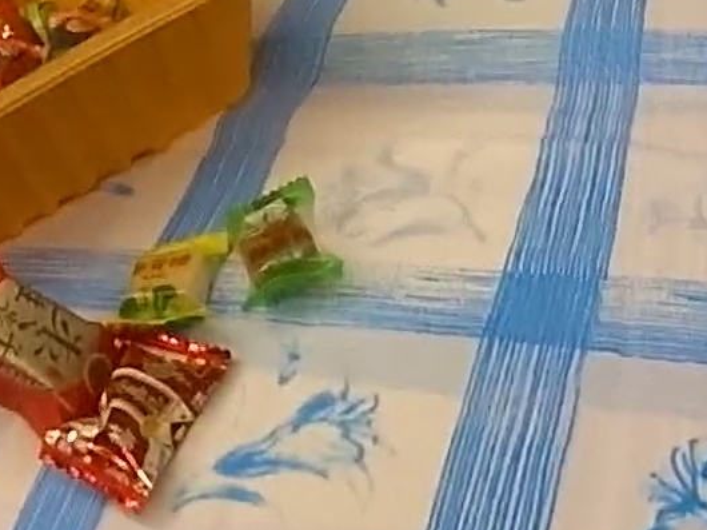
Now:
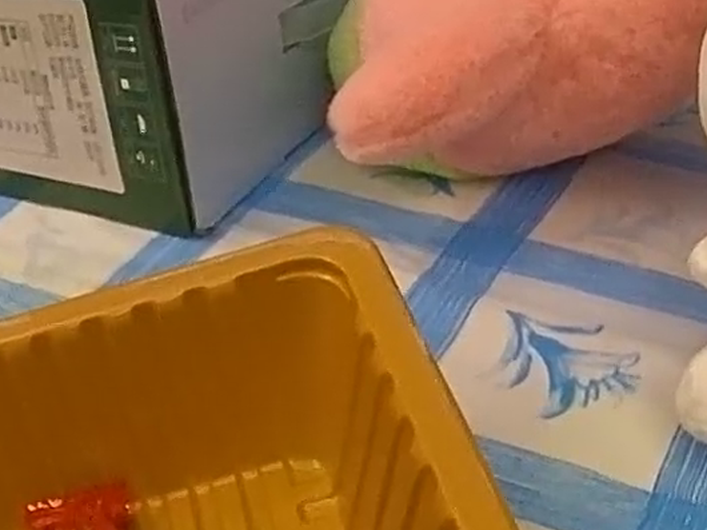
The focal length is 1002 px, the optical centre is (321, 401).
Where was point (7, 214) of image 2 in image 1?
out of view
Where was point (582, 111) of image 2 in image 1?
out of view
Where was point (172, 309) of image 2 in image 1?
out of view
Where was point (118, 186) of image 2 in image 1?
out of view
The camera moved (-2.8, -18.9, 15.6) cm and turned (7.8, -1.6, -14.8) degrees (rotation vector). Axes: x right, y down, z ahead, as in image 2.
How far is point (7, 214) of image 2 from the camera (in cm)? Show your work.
Match in image 1: out of view, so can't triangulate
Depth by eye ≈ 46.6 cm
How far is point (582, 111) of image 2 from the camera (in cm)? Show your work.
Match in image 1: out of view, so can't triangulate
Depth by eye ≈ 38.3 cm
